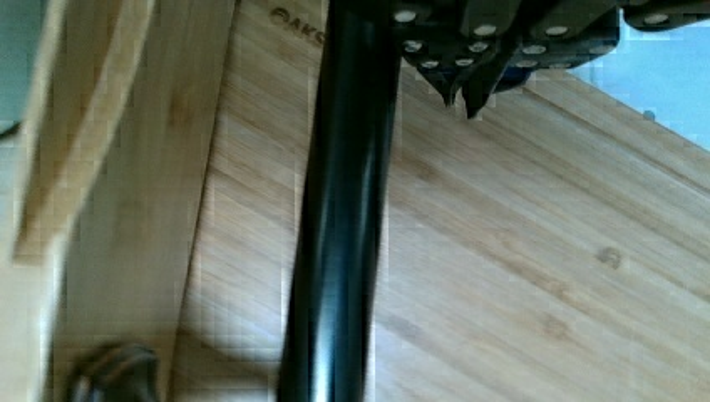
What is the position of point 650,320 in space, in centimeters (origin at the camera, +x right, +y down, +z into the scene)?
(11.5, 5.0, 20.7)

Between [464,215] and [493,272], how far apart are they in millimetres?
25

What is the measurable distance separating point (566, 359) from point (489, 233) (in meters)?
0.056

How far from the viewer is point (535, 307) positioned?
0.667 ft

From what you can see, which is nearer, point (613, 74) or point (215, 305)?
point (215, 305)

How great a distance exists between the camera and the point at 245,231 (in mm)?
199

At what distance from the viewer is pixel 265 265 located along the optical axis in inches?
7.80

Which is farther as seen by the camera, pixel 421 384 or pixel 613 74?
pixel 613 74

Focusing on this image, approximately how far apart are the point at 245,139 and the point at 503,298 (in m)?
0.119

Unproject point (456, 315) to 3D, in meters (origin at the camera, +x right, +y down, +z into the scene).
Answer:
(0.036, 0.046, 0.200)

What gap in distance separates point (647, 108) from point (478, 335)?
126mm

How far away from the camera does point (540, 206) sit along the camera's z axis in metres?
0.209

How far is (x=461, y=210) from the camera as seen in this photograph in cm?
20.7

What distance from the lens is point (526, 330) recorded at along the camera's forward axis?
202 mm

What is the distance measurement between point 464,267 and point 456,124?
5.8 centimetres

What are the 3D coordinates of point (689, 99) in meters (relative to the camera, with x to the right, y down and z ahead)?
(0.145, -0.043, 0.230)

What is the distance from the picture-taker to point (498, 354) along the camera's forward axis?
0.199 metres

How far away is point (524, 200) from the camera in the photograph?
20.9 centimetres

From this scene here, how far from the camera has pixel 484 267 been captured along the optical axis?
0.204 meters

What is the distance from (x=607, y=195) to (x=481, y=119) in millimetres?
60
